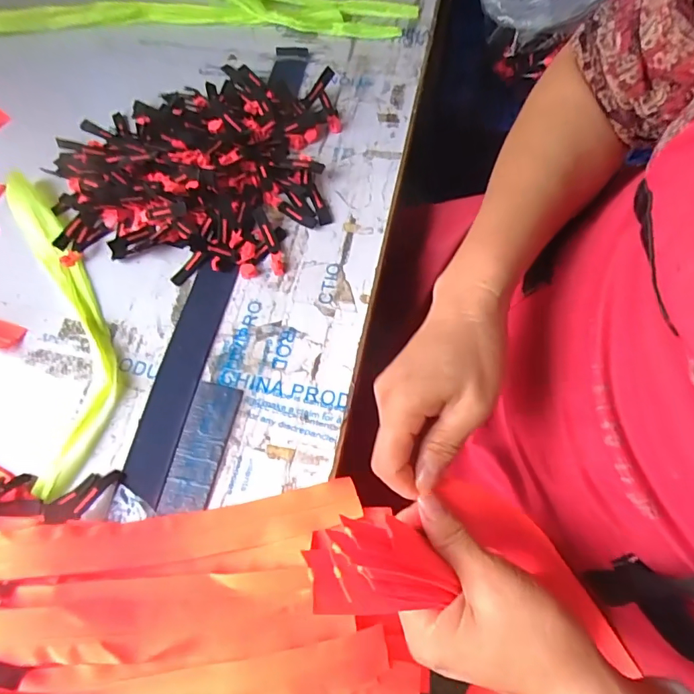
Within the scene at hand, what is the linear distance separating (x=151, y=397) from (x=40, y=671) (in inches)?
7.50

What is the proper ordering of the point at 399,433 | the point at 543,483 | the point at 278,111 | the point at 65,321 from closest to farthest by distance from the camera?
the point at 399,433 → the point at 543,483 → the point at 65,321 → the point at 278,111

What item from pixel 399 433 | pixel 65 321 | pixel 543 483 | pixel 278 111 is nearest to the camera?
pixel 399 433

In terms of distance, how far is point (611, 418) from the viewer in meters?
0.274

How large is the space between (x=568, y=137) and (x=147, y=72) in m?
0.508

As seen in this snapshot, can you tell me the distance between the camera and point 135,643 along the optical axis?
282 mm

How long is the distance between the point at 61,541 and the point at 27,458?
0.321 feet

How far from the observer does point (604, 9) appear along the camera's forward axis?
294 mm

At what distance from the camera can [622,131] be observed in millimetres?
319

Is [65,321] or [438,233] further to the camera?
[438,233]

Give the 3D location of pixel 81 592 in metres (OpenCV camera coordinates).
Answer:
(-0.172, 0.159, 0.294)

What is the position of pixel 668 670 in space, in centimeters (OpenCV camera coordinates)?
(23.7, 23.8, 33.4)

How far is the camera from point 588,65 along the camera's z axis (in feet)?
1.012

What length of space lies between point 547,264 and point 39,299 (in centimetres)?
44.9

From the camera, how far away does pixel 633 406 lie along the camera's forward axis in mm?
264

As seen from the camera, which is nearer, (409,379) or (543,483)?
(409,379)

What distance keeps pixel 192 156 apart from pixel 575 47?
338 millimetres

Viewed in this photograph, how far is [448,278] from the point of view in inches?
11.65

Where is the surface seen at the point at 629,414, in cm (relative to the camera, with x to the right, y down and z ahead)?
(16.6, 4.0, 26.6)

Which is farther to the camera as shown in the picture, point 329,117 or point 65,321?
point 329,117

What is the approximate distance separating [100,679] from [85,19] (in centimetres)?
68.3

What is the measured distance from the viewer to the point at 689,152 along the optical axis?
199 mm

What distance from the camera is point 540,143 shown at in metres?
0.315
